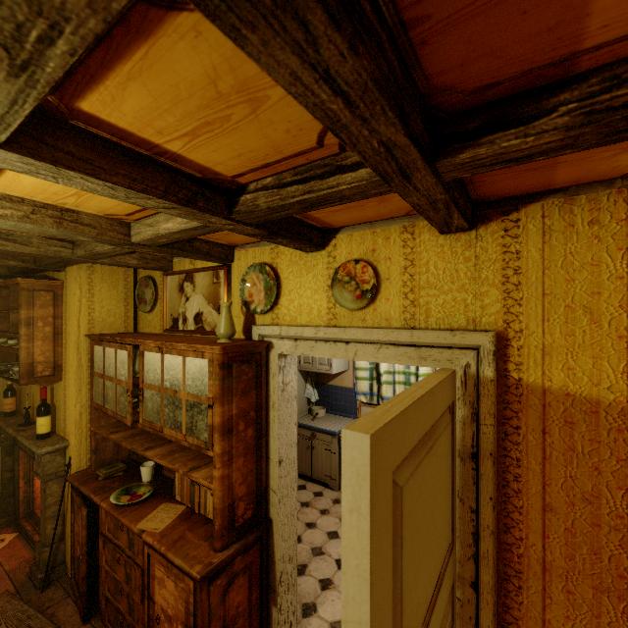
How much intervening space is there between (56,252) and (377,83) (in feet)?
8.36

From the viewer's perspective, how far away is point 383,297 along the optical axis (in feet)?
5.85

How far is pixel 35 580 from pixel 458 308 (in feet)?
13.7

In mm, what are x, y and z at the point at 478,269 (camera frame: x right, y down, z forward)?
(792, -215, 1513)

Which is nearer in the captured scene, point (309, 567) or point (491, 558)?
point (491, 558)

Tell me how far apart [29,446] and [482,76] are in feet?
13.0

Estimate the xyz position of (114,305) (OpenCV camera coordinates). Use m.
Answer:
(-1.98, -0.08, 3.11)

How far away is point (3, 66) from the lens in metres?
0.53

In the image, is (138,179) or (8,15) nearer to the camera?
(8,15)

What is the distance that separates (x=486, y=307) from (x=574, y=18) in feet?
3.65

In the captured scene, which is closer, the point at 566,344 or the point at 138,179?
the point at 138,179

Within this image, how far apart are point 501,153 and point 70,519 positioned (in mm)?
4099

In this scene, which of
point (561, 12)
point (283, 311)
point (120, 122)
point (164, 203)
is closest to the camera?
point (561, 12)

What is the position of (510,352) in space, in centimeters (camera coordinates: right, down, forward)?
(90, 18, 144)

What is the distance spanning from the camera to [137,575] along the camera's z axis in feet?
6.91

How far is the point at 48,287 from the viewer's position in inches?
114

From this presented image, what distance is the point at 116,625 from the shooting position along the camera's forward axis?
7.68 feet

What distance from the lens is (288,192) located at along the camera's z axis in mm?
1169

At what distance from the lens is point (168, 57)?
2.14 ft

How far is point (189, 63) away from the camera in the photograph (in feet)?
2.19

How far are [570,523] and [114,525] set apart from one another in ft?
9.41

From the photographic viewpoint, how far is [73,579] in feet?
8.99

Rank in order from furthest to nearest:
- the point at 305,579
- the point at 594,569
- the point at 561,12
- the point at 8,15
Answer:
1. the point at 305,579
2. the point at 594,569
3. the point at 561,12
4. the point at 8,15
